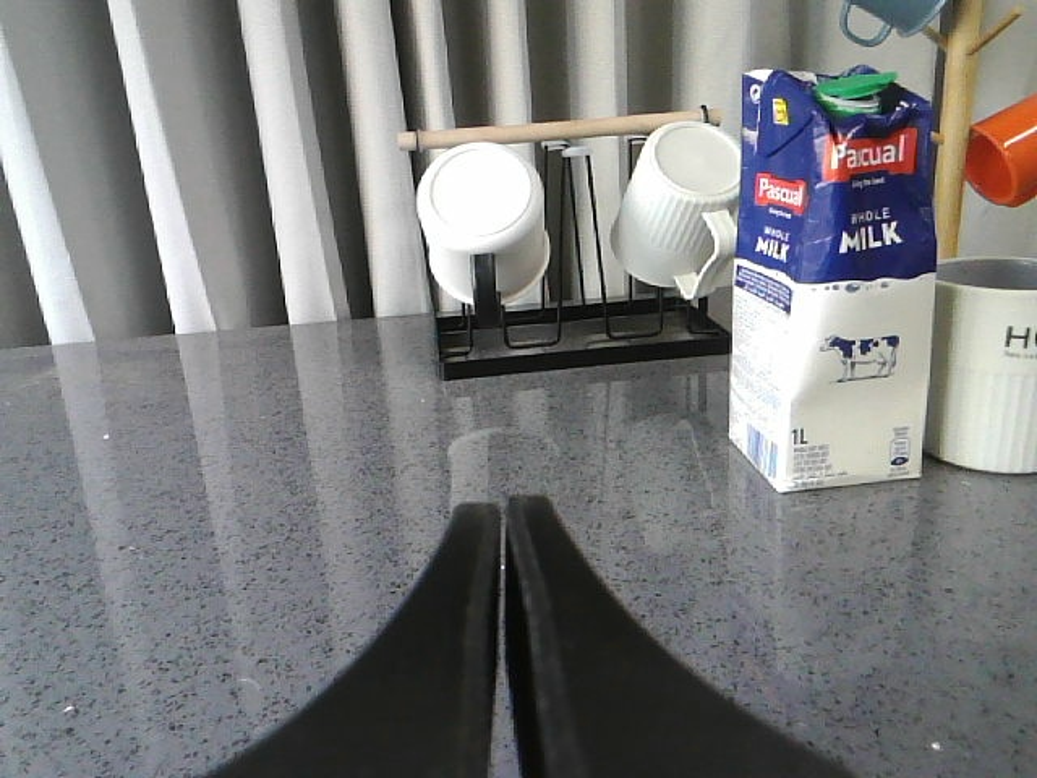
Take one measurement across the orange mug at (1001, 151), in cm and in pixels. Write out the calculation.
Actual span ≈ 7.6 cm
Edge pixels: (1001, 111), (1001, 205)
Apparent span = 205 − 111 = 94 px
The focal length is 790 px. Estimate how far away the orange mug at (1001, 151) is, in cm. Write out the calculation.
Distance from the camera = focal length × actual span ÷ apparent span = 790 × 7.6 ÷ 94 = 63.9 cm
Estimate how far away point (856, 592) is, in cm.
31.9
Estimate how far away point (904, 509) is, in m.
0.372
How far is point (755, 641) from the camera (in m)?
0.295
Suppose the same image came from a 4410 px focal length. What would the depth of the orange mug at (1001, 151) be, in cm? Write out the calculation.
Distance from the camera = focal length × actual span ÷ apparent span = 4410 × 7.6 ÷ 94 = 356.6 cm
